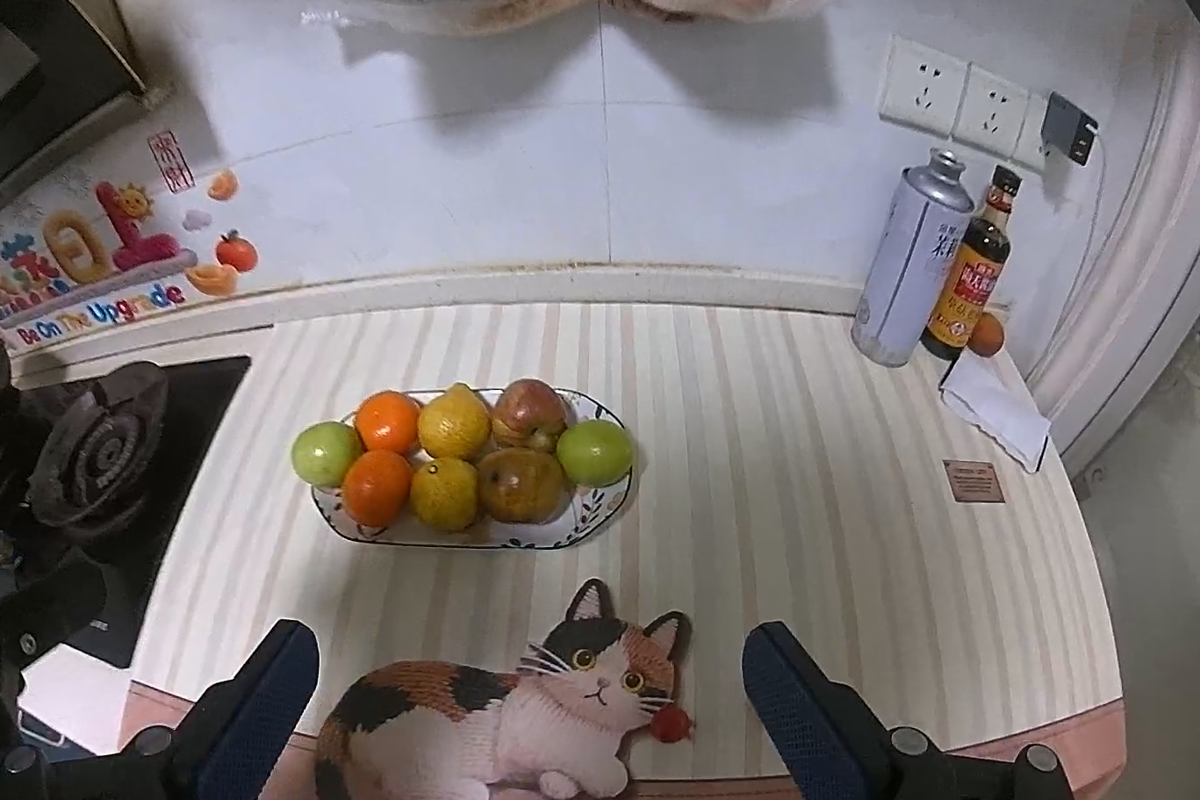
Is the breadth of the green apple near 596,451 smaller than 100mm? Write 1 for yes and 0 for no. 1
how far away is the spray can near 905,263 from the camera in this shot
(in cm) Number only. 40.7
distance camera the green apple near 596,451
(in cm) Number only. 41.2
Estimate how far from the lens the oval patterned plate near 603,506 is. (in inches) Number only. 16.9
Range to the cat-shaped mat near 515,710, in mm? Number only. 369
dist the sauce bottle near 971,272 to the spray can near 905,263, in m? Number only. 0.105
